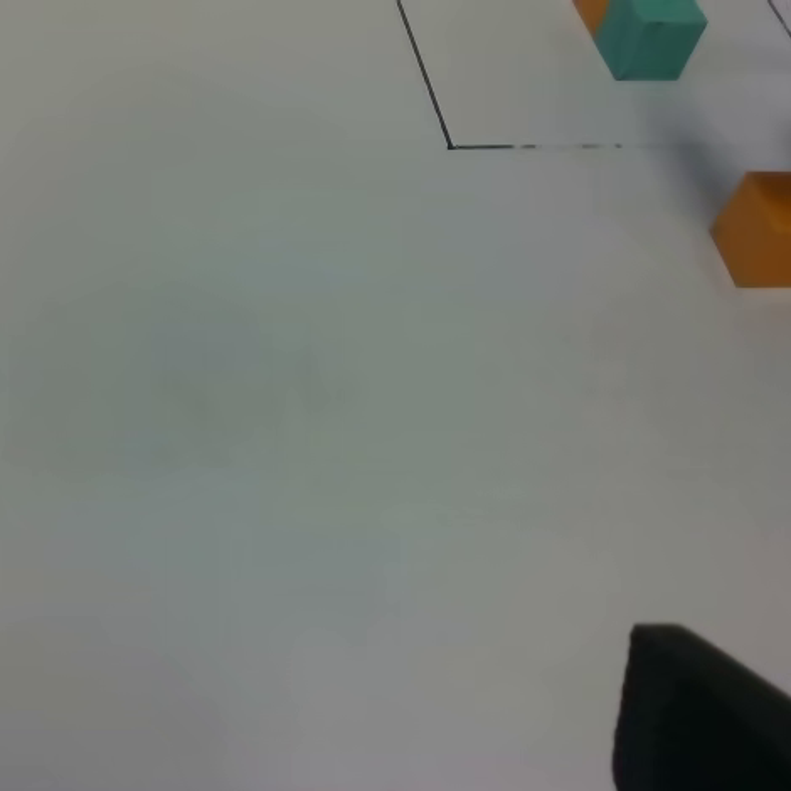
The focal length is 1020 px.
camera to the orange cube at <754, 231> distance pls 48.1 cm.
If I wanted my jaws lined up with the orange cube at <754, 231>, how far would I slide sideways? Close to 22.6 cm to the right.
